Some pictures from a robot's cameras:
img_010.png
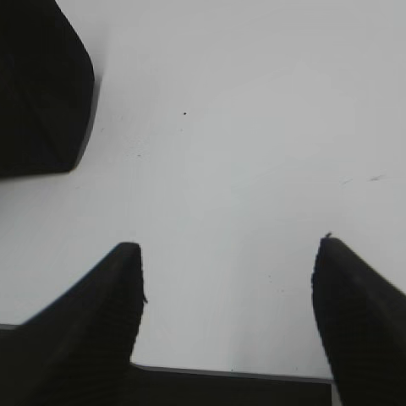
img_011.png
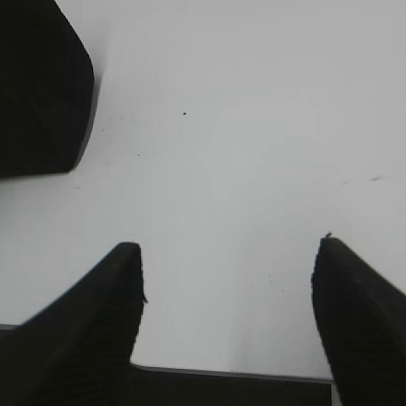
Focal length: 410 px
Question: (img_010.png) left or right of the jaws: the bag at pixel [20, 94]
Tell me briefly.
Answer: Left.

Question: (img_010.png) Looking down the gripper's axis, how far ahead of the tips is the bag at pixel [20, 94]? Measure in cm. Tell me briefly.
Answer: 25.8 cm from the fingertips.

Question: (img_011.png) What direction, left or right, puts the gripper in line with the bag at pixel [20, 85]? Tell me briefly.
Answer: Left, that's it.

